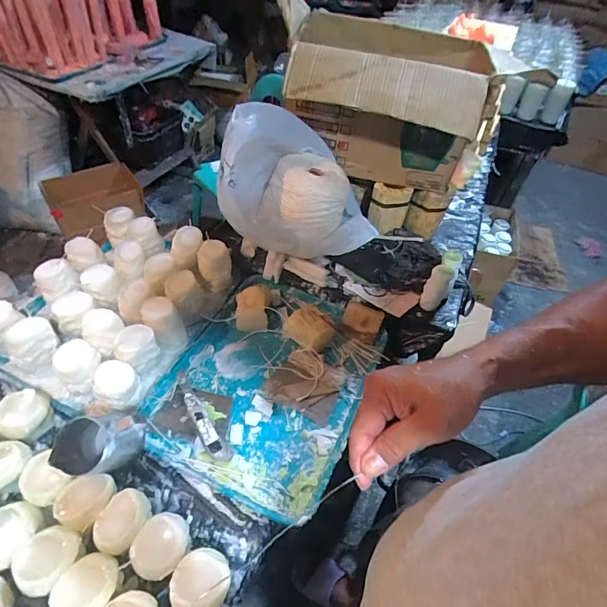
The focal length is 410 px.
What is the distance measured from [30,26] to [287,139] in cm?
128.8

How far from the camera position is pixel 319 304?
2.924 ft

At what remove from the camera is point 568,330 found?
1.202 feet

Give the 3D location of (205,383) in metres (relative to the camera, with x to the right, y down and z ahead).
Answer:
(-0.184, 0.151, 0.762)

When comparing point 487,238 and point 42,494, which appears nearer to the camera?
point 42,494

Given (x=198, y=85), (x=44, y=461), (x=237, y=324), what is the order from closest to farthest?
(x=44, y=461) < (x=237, y=324) < (x=198, y=85)

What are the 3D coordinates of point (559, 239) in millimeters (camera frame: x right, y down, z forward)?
(1447, -361, 2289)

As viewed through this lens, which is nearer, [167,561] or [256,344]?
[167,561]

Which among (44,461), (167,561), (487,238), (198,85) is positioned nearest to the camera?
(167,561)

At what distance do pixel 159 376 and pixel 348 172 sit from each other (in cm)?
59.0

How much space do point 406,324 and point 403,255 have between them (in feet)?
0.55

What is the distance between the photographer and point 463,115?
727 millimetres

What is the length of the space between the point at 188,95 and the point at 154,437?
210.2cm

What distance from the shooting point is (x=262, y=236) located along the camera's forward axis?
0.83 metres

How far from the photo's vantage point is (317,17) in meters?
0.88

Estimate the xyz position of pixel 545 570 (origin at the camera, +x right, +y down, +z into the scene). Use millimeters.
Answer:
(119, 132, 200)

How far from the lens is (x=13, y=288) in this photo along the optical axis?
1669mm

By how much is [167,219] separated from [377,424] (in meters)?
1.97

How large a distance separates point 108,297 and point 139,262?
0.299ft

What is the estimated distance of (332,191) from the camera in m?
0.81

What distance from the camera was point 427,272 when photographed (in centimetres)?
88.9

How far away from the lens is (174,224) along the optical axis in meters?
2.10

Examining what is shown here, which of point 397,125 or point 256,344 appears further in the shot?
point 256,344
